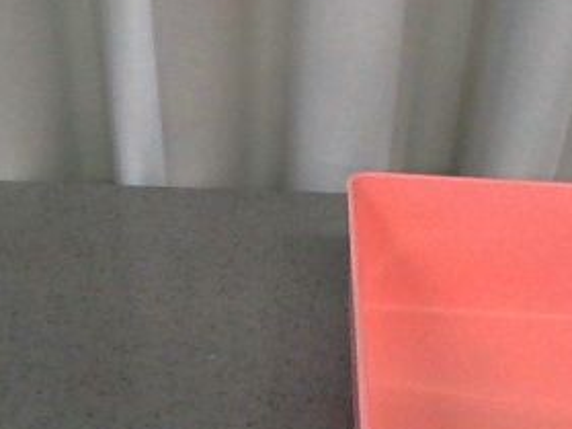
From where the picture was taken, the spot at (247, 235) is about 0.67 m away.
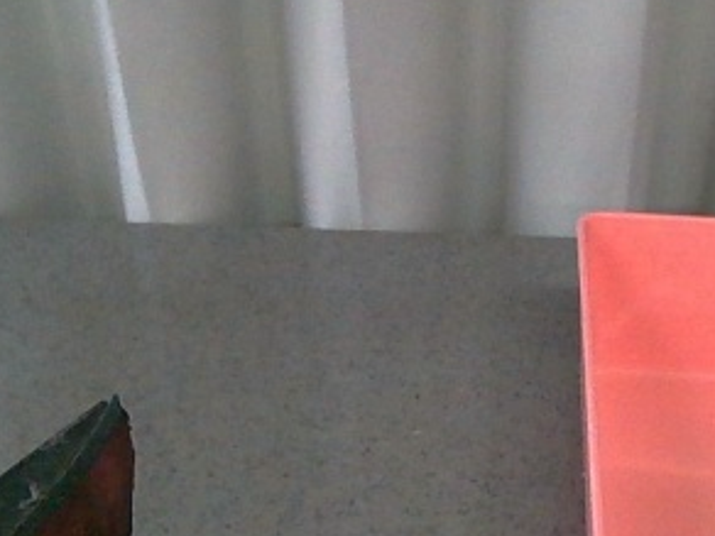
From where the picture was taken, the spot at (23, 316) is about 0.66 m away.
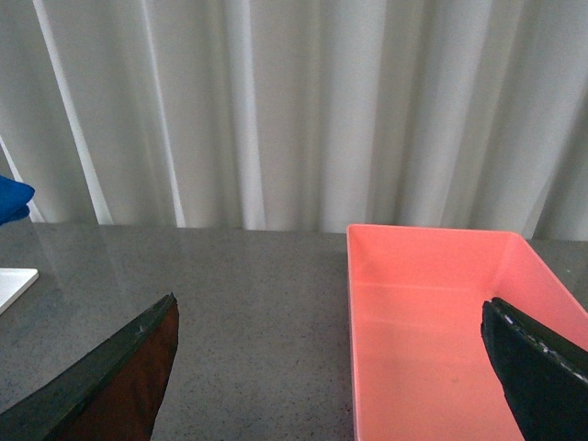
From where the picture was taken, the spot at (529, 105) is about 0.59 m away.
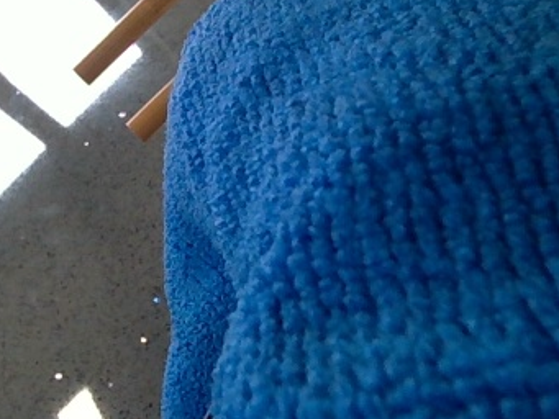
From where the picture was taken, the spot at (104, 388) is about 0.42 m away.
